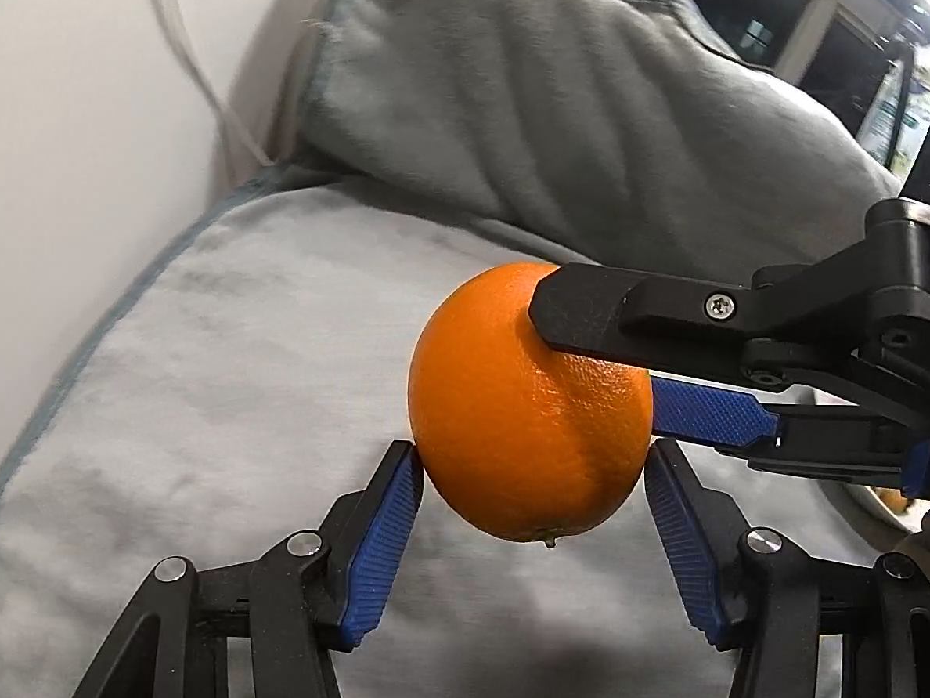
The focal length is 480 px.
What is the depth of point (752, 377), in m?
0.080
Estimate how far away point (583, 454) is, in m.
0.097
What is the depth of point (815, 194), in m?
0.305
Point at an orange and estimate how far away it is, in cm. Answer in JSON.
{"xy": [533, 438], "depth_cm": 9.5}
